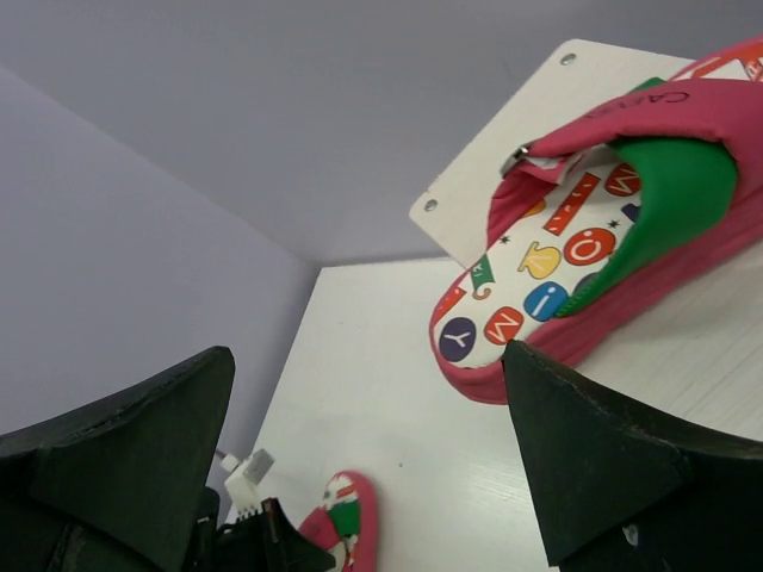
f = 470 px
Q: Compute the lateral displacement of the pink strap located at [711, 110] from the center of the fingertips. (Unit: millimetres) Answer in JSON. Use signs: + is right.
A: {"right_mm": 134}
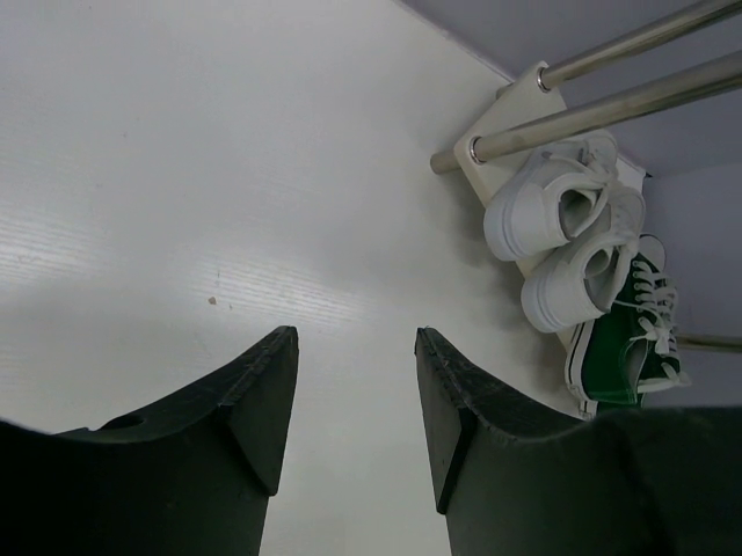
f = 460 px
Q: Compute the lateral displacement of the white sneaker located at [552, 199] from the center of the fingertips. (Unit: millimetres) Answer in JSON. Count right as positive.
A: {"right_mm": 178}
